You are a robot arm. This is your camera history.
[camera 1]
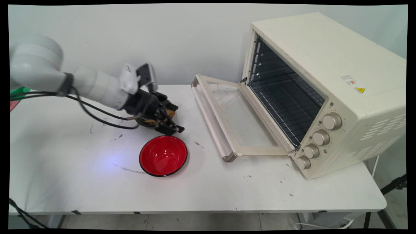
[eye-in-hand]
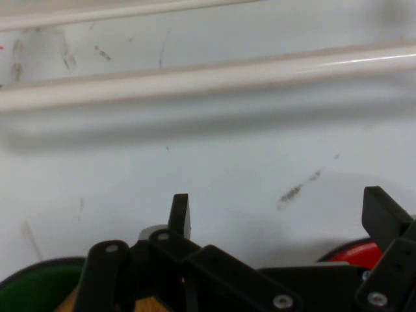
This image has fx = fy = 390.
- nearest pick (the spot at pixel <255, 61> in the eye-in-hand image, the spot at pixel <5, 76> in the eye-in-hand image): The spot at pixel <255, 61> in the eye-in-hand image
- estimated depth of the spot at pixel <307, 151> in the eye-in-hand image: 30.7 cm
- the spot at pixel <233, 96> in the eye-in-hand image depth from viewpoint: 32.3 cm
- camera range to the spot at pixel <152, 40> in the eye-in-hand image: 33.6 cm
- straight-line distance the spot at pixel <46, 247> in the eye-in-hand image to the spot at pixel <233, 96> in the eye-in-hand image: 19.1 cm
